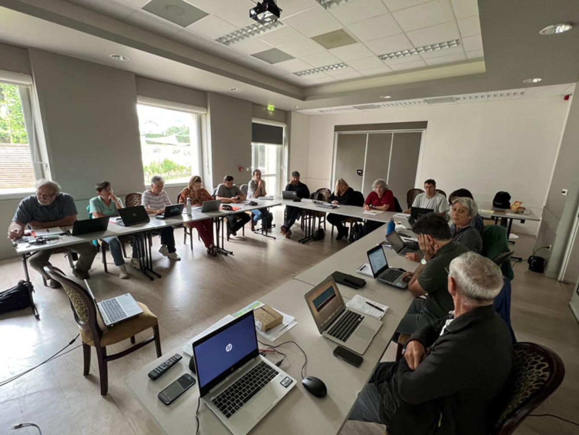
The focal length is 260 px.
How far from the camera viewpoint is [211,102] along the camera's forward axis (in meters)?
5.83

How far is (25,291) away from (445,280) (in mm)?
3866

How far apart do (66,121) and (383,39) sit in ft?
16.2

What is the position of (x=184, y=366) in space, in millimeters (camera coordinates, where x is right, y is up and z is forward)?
(-477, -677, 1189)

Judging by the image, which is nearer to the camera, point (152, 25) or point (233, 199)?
point (152, 25)

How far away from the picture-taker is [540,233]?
4.48 m

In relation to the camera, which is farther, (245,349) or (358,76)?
(358,76)

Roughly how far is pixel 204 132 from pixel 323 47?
3251mm

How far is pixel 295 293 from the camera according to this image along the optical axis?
1.85 meters

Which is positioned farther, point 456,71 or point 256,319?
point 456,71

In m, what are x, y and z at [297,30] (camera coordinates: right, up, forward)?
(0.11, 2.56, 3.57)

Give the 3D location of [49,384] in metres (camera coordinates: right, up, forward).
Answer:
(-1.73, -1.20, 1.87)

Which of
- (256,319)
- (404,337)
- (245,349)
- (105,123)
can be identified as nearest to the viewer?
(245,349)

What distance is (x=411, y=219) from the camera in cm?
388

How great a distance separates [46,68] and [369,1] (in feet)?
14.6

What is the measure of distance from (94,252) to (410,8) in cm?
484

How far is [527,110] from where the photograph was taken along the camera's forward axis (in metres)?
5.63

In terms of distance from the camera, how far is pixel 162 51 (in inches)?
149

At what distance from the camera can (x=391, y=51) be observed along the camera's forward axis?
423cm

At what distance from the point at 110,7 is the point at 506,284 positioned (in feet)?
15.7

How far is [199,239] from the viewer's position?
5087 mm

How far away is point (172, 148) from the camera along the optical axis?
227 inches

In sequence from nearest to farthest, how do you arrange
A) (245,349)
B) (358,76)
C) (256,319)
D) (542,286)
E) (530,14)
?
(245,349)
(256,319)
(530,14)
(542,286)
(358,76)
